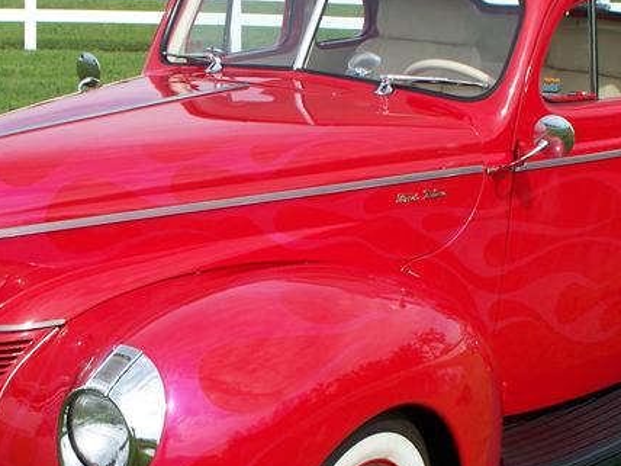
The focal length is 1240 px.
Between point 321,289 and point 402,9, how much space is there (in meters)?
1.27

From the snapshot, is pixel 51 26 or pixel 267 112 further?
pixel 51 26

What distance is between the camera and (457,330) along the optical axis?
10.9ft

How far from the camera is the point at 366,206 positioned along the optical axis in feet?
11.3

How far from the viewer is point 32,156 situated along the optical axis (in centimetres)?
323

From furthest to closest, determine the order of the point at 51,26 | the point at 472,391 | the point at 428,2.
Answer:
the point at 51,26, the point at 428,2, the point at 472,391

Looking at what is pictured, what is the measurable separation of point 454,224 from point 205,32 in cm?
147

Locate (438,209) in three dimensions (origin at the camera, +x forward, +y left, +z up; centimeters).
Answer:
(358, -37, 7)

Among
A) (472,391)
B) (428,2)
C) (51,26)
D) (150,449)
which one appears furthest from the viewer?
(51,26)

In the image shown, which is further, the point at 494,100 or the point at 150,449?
the point at 494,100

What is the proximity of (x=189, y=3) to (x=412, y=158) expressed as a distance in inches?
59.1

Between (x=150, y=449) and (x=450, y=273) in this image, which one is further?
(x=450, y=273)

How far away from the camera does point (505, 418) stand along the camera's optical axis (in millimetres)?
3987

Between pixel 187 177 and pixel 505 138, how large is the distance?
1026 millimetres

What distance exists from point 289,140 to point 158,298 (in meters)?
0.65

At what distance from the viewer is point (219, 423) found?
271cm

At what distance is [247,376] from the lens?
9.19 feet

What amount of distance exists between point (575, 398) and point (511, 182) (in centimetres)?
92

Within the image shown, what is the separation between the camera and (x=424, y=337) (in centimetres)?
319

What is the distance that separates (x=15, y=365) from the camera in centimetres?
295

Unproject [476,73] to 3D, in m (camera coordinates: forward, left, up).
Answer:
(3.86, -0.51, 0.49)

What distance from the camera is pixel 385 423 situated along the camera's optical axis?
310 centimetres

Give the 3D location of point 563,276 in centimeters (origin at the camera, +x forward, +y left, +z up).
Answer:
(397, -81, -14)
